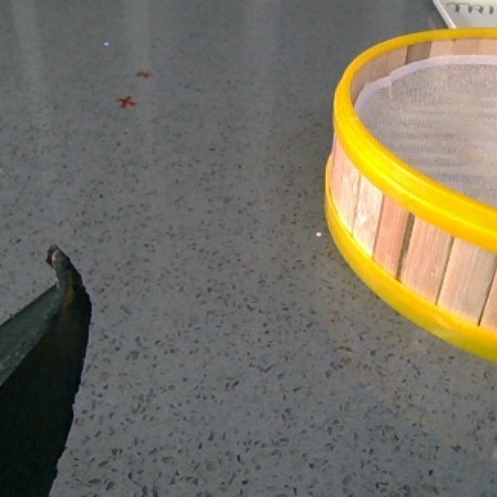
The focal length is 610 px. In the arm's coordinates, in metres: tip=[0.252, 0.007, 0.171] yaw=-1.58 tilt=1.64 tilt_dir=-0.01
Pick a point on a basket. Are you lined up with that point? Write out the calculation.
Basket: pixel (496, 280)
Going straight down, the gripper lands: below the picture
Offset right in the picture ≈ 0.073 m
Offset up in the picture ≈ 0.105 m
Picture right, in the arm's axes = (cos(yaw), sin(yaw)) = (cos(-1.58), sin(-1.58)) = (-0.009, -1.000)
Picture up, in the arm's axes = (-sin(yaw), cos(yaw)) = (1.000, -0.009)
Move = offset right × picture right + offset up × picture up = 0.073 × (-0.009, -1.000) + 0.105 × (1.000, -0.009) = (0.104, -0.074) m
Goal = tip + move = (0.252, 0.007) + (0.104, -0.074) = (0.356, -0.067) m
Distance to move = √(0.104² + (-0.074)²) = 0.128 m
Lined up (within 0.02 m)? 0.128 ≥ 0.02, so no
